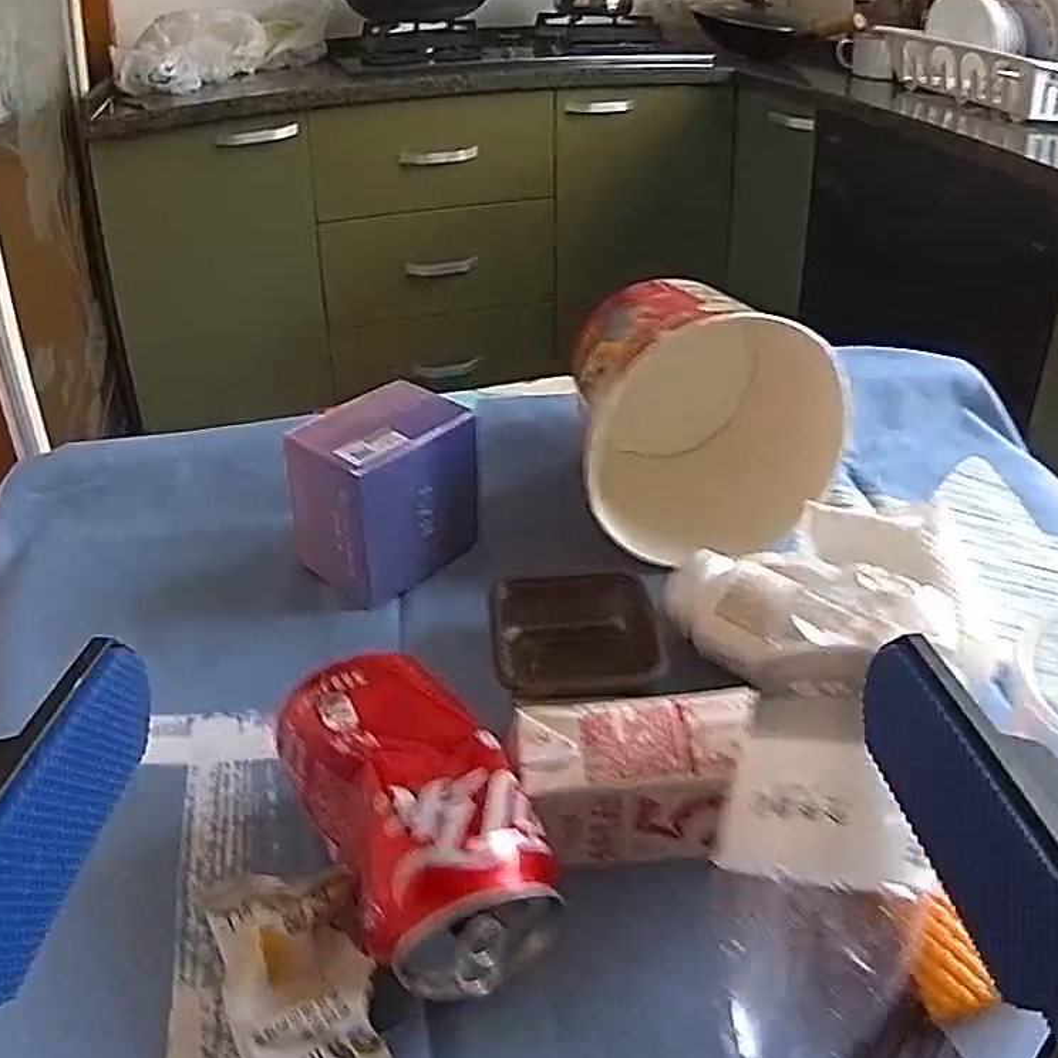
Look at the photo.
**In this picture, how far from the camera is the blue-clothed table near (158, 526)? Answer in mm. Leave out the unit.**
462

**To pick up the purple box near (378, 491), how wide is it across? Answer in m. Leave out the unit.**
0.092

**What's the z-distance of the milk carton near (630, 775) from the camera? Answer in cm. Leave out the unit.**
26.0

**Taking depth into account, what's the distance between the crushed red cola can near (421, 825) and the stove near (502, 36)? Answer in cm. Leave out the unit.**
177.6

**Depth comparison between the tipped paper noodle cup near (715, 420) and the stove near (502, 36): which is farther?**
stove

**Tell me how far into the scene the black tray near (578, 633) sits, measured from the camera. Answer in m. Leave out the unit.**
0.391

